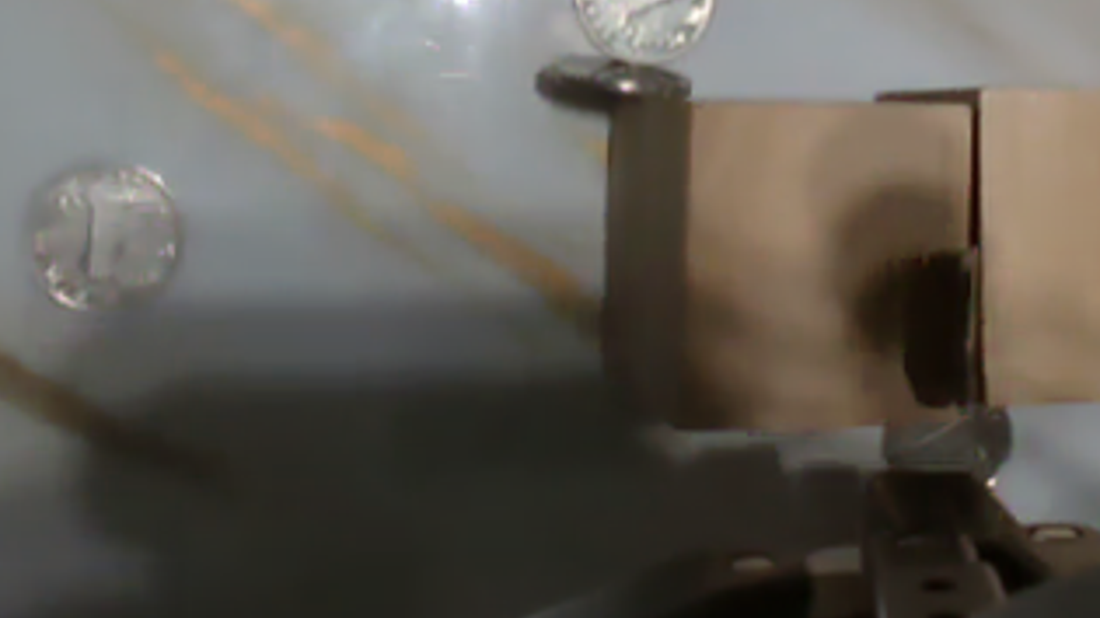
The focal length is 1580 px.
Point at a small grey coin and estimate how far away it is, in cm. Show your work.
Pixel: (103, 214)
Edges: (33, 243), (179, 232)
Size in the image = sqrt((179 - 33)**2 + (243 - 232)**2) = 146 px
True size ~ 2.3 cm
Depth = focal length * true size / size in the image = 1580 * 2.3 / 146 = 24.9 cm
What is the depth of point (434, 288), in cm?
27.6
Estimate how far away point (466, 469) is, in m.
0.279
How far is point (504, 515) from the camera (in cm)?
28.0
